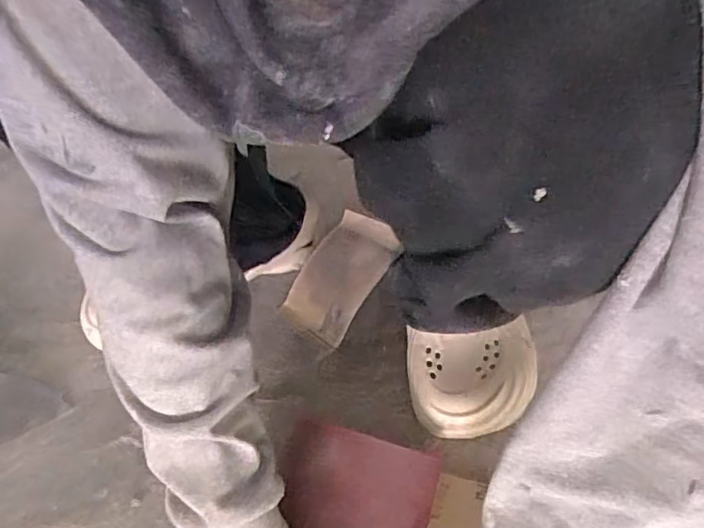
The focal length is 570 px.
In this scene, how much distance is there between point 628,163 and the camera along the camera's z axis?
0.180m

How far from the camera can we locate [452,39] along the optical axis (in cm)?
20.1

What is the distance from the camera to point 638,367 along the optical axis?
24.6 cm

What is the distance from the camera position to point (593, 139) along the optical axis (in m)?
0.180

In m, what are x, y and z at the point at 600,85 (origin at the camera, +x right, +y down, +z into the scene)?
(0.075, -0.053, 0.179)

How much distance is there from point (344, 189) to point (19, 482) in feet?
1.629

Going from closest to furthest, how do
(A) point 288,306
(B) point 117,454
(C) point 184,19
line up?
(C) point 184,19
(B) point 117,454
(A) point 288,306

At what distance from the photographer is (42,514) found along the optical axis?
448 millimetres

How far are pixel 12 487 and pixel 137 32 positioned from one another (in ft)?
1.354

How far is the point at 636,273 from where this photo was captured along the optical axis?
0.682 ft

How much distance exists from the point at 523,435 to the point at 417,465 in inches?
6.79

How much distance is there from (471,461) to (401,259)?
18.7 cm

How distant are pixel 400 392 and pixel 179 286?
0.910 ft

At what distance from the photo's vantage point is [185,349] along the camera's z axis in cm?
31.3

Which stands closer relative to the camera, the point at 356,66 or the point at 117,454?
the point at 356,66

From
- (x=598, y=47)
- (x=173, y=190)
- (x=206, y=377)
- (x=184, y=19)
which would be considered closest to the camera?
(x=598, y=47)

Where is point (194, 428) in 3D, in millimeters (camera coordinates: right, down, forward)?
(-90, 94, 321)

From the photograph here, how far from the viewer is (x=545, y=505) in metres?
0.285

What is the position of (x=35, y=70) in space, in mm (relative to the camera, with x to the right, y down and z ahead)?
(-135, -82, 252)

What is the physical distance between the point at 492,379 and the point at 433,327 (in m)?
0.067

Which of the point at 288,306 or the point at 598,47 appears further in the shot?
the point at 288,306

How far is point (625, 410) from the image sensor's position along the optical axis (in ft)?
0.837
